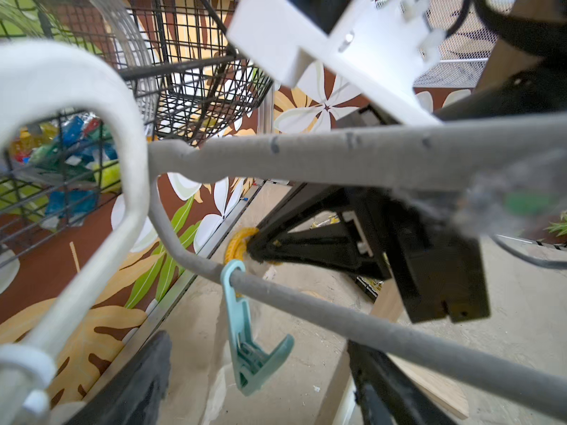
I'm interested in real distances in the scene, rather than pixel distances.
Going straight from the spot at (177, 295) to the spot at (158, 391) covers 0.337 meters.
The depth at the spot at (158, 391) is 0.081 meters.
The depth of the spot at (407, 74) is 0.094 meters.
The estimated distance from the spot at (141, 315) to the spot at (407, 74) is 0.420 meters.
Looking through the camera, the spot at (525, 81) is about 0.100 meters away.
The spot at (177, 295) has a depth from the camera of 0.382 meters.
